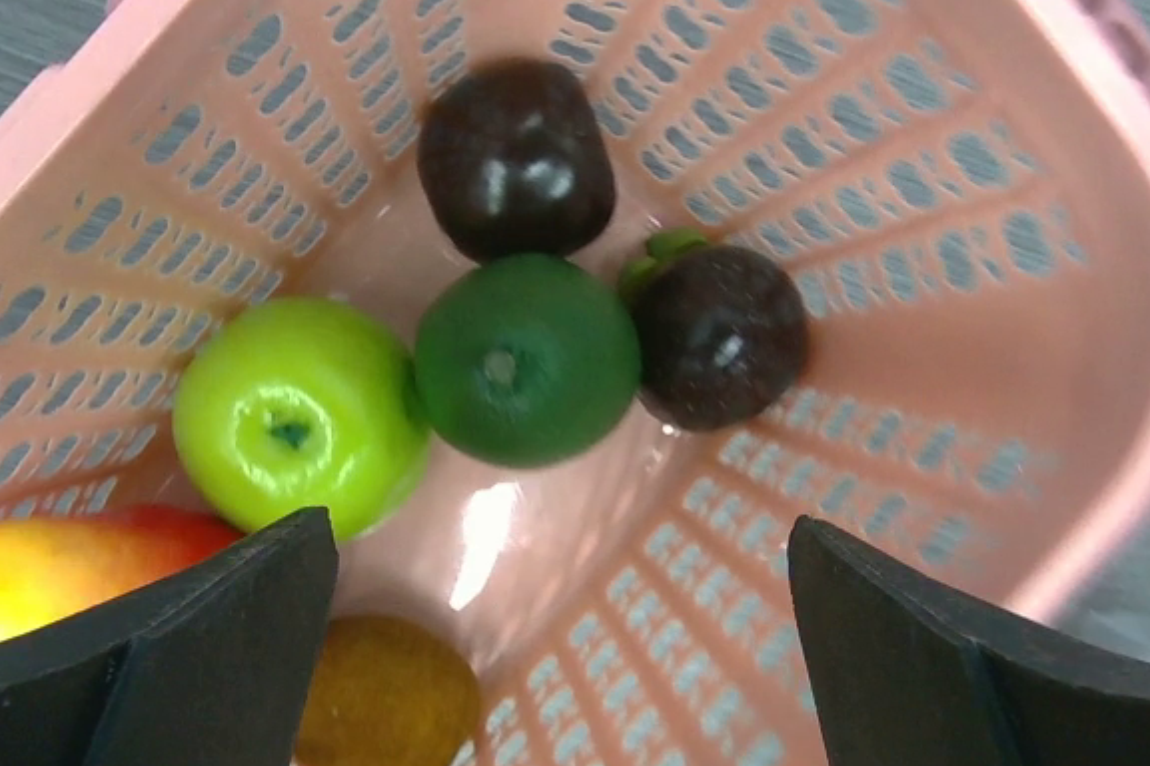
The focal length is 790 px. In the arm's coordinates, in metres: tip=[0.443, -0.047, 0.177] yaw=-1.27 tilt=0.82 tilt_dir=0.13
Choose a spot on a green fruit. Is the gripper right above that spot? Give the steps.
Green fruit: pixel (528, 366)
Going straight down, the gripper lands at: (511, 476)
Offset right in the image ≈ 0.002 m
Offset up in the image ≈ 0.032 m
Image right, in the arm's axes = (cos(yaw), sin(yaw)) = (cos(-1.27), sin(-1.27)) = (0.296, -0.955)
Image up, in the arm's axes = (-sin(yaw), cos(yaw)) = (0.955, 0.296)
Move = offset right × image right + offset up × image up = 0.002 × (0.296, -0.955) + 0.032 × (0.955, 0.296) = (0.031, 0.008) m
Target = tip + move = (0.443, -0.047) + (0.031, 0.008) = (0.474, -0.039) m
Distance to move = √(0.031² + 0.008²) = 0.032 m
Lined up (within 0.02 m)? 0.032 ≥ 0.02, so no
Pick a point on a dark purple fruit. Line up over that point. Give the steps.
Dark purple fruit: pixel (512, 156)
Going straight down, the gripper lands at: (511, 476)
Offset right in the image ≈ 0.001 m
Offset up in the image ≈ 0.096 m
Image right, in the arm's axes = (cos(yaw), sin(yaw)) = (cos(-1.27), sin(-1.27)) = (0.296, -0.955)
Image up, in the arm's axes = (-sin(yaw), cos(yaw)) = (0.955, 0.296)
Move = offset right × image right + offset up × image up = 0.001 × (0.296, -0.955) + 0.096 × (0.955, 0.296) = (0.092, 0.027) m
Target = tip + move = (0.443, -0.047) + (0.092, 0.027) = (0.535, -0.020) m
Distance to move = √(0.092² + 0.027²) = 0.096 m
Lined up already (within 0.02 m)? 0.096 ≥ 0.02, so no
